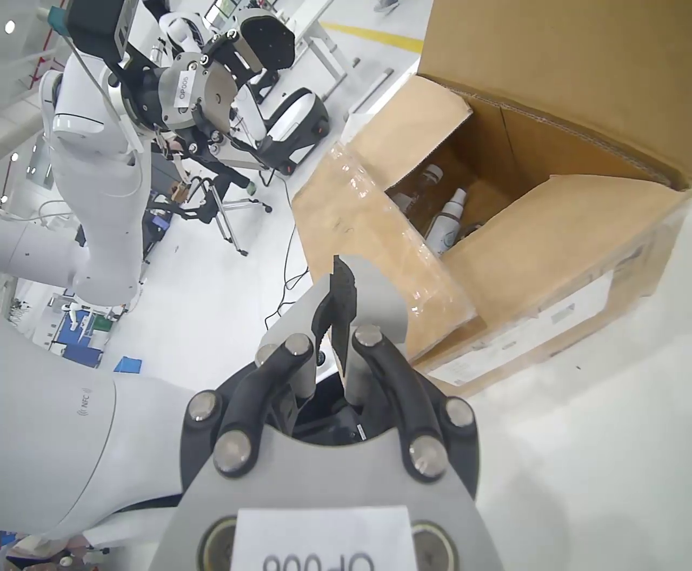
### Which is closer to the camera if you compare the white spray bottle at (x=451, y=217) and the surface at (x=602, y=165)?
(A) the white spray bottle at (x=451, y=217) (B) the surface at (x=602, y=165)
(B)

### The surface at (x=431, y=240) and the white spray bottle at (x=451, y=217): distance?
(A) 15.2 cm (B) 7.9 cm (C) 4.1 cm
(C)

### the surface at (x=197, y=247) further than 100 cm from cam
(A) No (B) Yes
(B)

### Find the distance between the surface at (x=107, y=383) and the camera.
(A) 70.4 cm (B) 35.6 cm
(B)

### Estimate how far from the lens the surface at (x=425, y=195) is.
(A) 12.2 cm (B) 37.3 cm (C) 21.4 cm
(B)

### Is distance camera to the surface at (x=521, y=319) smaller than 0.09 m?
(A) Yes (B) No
(B)

